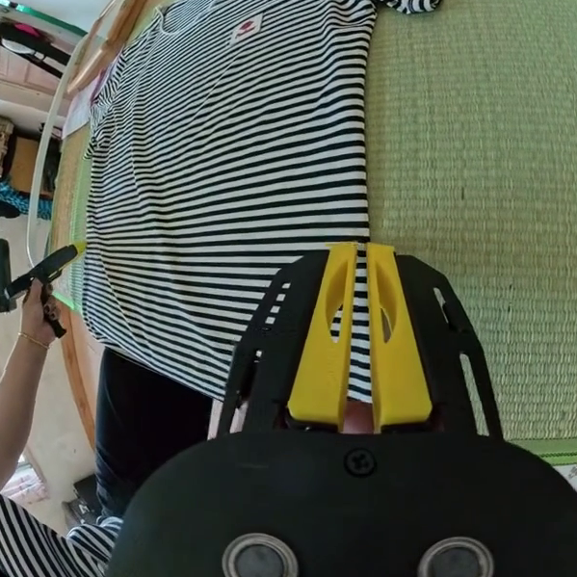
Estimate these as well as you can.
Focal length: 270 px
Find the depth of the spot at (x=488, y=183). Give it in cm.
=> about 15.1 cm
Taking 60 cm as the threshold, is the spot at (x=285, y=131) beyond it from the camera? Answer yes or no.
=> no
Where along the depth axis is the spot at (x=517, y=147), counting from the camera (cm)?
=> about 13.3 cm
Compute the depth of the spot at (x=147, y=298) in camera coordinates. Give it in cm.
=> about 39.4 cm
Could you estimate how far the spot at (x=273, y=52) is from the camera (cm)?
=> about 24.7 cm
